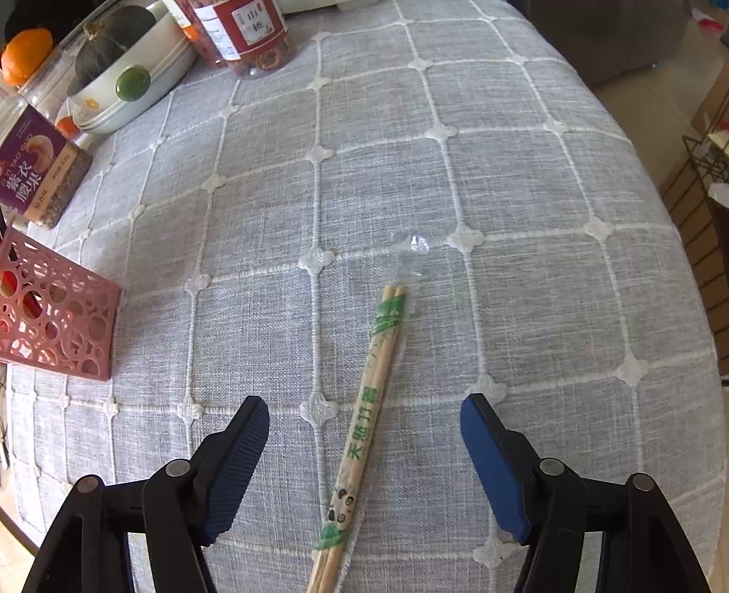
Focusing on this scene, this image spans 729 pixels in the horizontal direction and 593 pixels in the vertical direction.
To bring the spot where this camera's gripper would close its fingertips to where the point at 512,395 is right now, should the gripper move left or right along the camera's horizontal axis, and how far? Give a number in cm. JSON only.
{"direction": "right", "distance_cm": 6.0}

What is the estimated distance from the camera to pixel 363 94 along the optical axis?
191 millimetres

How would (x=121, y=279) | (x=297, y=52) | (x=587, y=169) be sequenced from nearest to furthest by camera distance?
(x=587, y=169)
(x=121, y=279)
(x=297, y=52)

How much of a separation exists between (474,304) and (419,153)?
0.298 ft

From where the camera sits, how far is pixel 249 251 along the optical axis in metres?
0.174

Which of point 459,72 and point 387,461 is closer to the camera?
point 387,461

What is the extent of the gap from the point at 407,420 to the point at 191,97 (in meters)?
0.313

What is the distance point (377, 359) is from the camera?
14.0 centimetres

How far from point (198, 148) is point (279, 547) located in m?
0.262

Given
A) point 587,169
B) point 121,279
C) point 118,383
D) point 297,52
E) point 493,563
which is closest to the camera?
point 493,563

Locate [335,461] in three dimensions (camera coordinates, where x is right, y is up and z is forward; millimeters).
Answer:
(-13, -68, 135)

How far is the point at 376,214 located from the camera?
0.165 meters

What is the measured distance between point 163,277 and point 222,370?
7.8 cm

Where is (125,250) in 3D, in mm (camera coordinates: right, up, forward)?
(-176, 41, 197)

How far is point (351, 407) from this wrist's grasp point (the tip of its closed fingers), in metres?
0.015

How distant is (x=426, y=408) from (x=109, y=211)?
0.284 m

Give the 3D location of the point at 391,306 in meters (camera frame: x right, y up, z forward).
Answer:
(0.011, 0.000, 0.146)

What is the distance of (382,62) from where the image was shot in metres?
0.196

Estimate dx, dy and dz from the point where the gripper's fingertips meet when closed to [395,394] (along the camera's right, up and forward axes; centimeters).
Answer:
(1.1, 0.0, 0.8)

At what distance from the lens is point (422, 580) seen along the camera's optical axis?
11.0cm

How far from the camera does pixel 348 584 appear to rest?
0.377 feet

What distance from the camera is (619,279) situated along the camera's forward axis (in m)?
0.129

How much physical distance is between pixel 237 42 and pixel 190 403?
0.829 ft

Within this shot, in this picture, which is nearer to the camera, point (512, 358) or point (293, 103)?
point (512, 358)

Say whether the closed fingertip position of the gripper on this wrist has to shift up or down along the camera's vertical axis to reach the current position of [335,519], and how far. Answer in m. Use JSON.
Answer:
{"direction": "down", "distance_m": 0.057}

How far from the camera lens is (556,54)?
0.173m

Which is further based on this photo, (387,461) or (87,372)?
(87,372)
